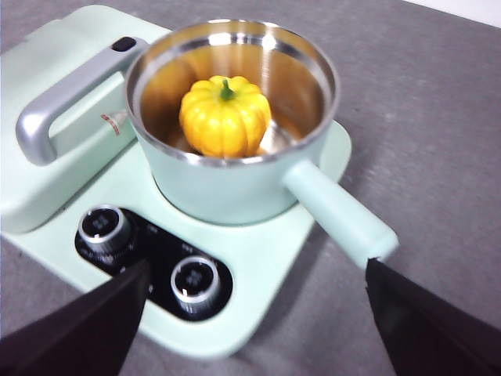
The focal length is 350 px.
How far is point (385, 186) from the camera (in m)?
0.387
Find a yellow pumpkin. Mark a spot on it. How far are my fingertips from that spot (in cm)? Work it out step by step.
Where the fingertips would meet: at (259, 271), depth ≈ 12.3 cm
Yellow pumpkin: at (225, 113), depth ≈ 29.3 cm
Ahead = object depth − fingertip depth = 29.3 − 12.3 = 17.0 cm
Right of the fingertips ≈ -2.7 cm
Down from the fingertips ≈ -9.0 cm
Total distance = √(ahead² + right² + down²) = √(17.0² + (-2.7)² + (-9.0)²) = 19.4 cm
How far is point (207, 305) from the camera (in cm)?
24.8
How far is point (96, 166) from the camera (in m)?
0.306
